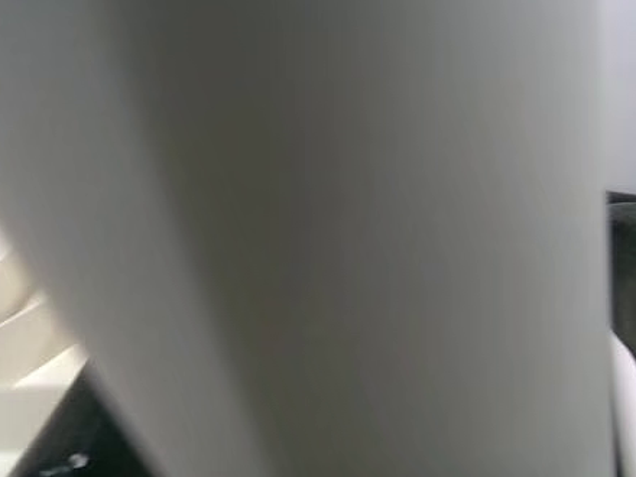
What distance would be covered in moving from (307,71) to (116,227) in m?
0.023

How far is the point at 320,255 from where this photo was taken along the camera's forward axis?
4.9 centimetres

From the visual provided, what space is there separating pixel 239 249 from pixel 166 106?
13mm

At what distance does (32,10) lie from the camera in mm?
46

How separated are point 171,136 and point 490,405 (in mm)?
38

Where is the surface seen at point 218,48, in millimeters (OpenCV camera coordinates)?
(-7, -14, 44)

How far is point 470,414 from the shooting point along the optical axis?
0.055 metres

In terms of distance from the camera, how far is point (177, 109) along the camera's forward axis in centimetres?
4.6

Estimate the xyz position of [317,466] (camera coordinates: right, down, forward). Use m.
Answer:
(0.000, 0.022, 0.057)

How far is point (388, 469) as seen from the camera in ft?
0.184

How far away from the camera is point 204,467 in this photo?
0.064m

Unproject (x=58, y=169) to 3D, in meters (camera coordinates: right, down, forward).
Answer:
(-0.023, -0.006, 0.053)

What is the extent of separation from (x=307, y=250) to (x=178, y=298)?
0.014m

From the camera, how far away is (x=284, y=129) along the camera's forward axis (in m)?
0.046

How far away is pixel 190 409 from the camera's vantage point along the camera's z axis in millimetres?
61

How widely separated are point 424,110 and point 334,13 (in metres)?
0.010

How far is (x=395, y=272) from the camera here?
1.94 inches
